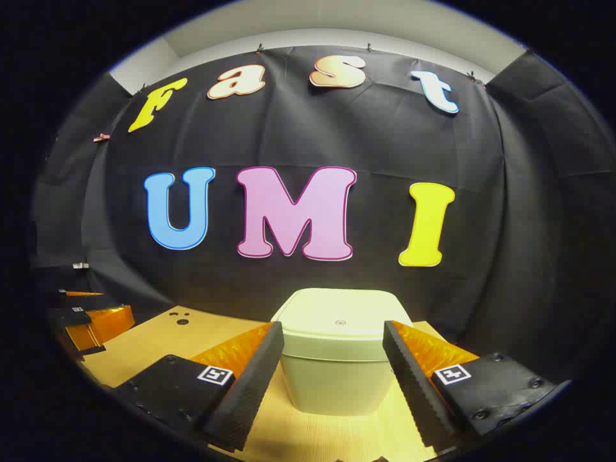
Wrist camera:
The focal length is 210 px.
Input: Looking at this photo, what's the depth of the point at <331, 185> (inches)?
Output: Roughly 22.1in.
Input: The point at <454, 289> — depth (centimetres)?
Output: Its depth is about 58.0cm.
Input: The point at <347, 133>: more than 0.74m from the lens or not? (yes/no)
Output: no
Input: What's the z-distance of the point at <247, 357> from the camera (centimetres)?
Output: That's 8.6cm.
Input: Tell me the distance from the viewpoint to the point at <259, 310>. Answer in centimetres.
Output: Approximately 68.9cm.
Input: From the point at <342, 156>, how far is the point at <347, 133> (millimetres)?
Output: Somewhere around 88mm.
